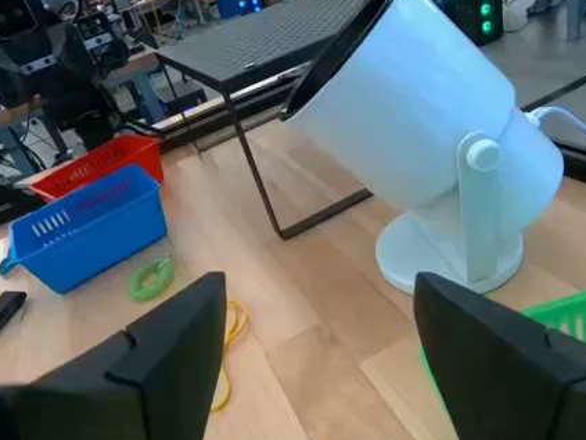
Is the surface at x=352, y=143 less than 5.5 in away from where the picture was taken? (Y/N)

N

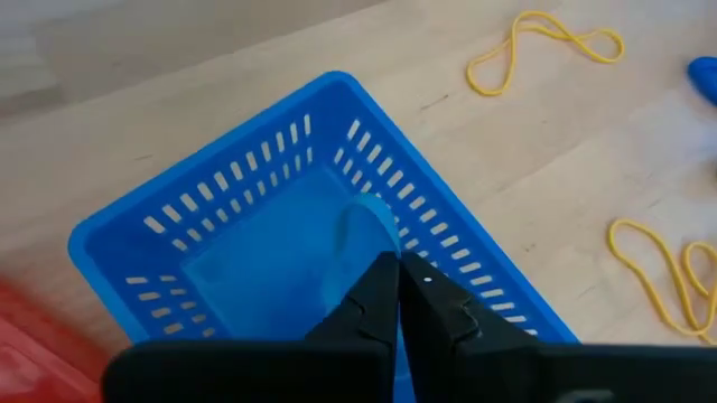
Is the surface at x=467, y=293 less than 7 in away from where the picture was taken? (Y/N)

Y

